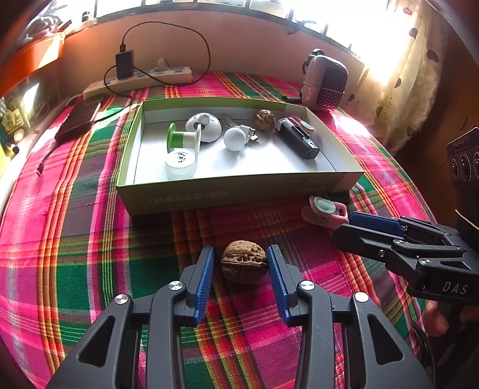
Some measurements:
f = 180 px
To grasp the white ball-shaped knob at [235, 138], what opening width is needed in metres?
Just about 0.024 m.
